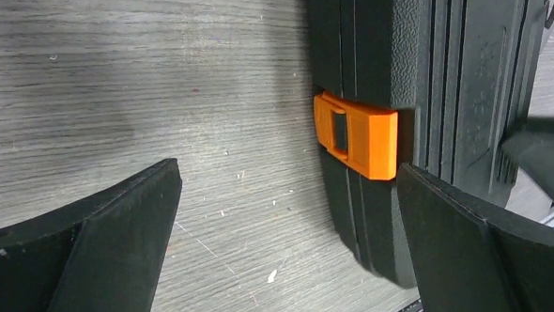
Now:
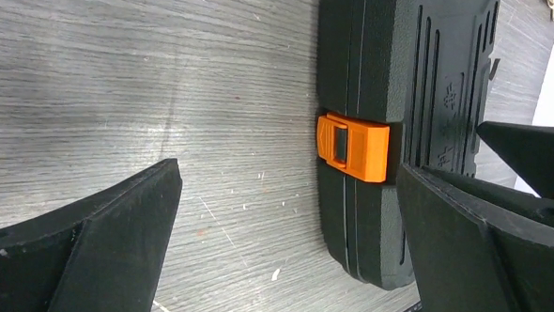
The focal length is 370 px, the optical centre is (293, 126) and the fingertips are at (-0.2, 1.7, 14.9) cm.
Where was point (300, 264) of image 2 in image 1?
[302, 262]
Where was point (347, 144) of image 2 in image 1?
[347, 132]
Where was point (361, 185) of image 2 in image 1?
[365, 181]
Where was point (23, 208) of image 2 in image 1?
out of view
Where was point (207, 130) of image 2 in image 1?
[160, 133]
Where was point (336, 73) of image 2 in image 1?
[327, 47]
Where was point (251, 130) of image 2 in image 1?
[220, 126]
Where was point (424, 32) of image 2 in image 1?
out of view
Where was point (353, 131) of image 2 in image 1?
[352, 118]
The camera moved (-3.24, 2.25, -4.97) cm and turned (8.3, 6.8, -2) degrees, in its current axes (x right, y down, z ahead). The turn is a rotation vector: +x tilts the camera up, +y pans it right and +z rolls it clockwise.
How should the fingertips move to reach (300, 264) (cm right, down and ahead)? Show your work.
Same point in image 1: (302, 262)
Lens distortion: small
Without the rotation = (302, 262) rotated by (-8.3, -6.8, 2) degrees = (251, 327)
Disparity in y = 327 - 264 = 63 px
Pixels from centre = 327 - 126 = 201 px
Depth = (focal length * move down - pixels from centre * move ahead) / disparity = (370 * 2.25 - 201 * (-4.97)) / 63 = (832.5 - (-998.97)) / 63 = 1831.47 / 63 = 29.1 cm
Right of the camera = (x - centre x) * depth / focal length = (300 - 293) * 29.1 / 370 = 0.6 cm
Down from the camera = (y - centre y) * depth / focal length = (264 - 126) * 29.1 / 370 = 10.9 cm
Offset = (right, down, depth) - fingertips = (0.6, 10.9, 29.1) - (-0.2, 1.7, 14.9) = (0.8, 9.2, 14.2) cm
Between the fingers? no
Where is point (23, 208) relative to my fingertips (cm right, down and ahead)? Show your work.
Same point in image 1: out of view, so can't triangulate
Estimated depth: about 15.3 cm
Right of the camera: about -11.4 cm
Down from the camera: about 3.4 cm
Offset = (right, down, depth) - fingertips = (-11.4, 3.4, 15.3) - (-0.2, 1.7, 14.9) = (-11.2, 1.7, 0.4) cm
Between the fingers? no
